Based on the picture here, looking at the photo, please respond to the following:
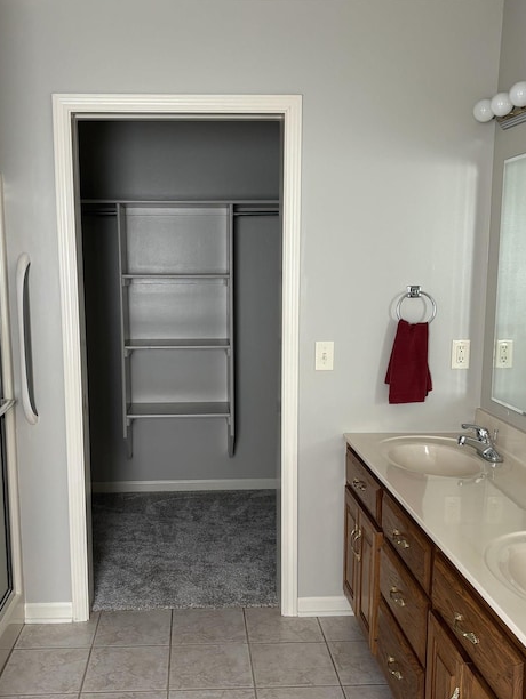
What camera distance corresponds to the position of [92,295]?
4.64 meters

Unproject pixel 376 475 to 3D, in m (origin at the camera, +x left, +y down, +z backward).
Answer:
(-0.41, 0.46, -2.60)

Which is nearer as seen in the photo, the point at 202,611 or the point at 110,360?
the point at 202,611

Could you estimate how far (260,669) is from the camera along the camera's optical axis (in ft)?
9.10

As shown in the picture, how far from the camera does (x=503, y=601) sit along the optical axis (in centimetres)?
158

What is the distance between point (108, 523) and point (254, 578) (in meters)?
1.14

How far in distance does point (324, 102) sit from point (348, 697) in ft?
7.55

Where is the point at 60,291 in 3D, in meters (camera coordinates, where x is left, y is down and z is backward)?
(0.85, -0.24, -2.96)

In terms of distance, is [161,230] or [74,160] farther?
[161,230]

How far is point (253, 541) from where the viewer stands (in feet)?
13.2

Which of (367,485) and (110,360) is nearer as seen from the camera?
(367,485)

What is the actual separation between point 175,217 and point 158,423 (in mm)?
1367

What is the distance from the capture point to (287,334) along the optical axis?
3.05m

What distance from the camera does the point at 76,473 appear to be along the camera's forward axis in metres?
3.05

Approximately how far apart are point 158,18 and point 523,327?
1842 mm

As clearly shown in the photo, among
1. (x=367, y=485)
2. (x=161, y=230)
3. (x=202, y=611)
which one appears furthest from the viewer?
(x=161, y=230)

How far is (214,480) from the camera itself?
4.91 metres

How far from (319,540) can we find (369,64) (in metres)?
2.03

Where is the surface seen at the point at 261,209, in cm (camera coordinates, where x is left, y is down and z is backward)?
(1, -90, -464)

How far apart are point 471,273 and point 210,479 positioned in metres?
2.52

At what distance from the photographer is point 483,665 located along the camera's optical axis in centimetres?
168

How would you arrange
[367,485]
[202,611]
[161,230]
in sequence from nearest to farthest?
[367,485]
[202,611]
[161,230]

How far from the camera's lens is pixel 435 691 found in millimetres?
1982
